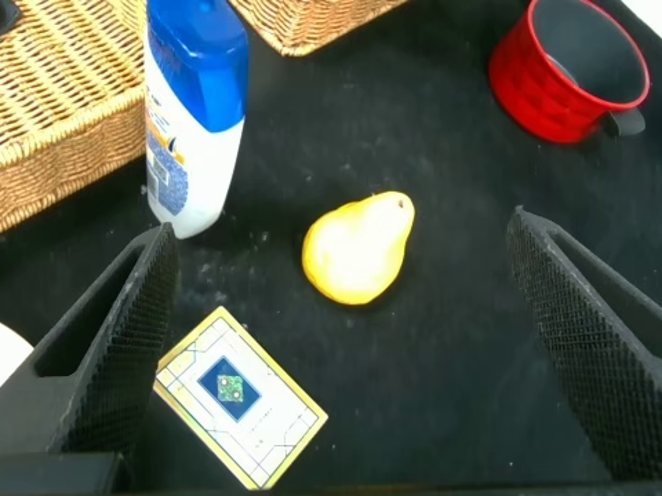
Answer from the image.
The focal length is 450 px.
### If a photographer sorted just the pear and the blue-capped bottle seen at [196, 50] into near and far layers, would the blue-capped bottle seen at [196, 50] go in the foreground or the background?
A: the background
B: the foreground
B

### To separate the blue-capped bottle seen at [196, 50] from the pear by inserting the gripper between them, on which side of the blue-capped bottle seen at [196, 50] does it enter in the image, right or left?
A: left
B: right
B

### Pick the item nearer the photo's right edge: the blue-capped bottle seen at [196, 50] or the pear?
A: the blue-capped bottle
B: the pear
B

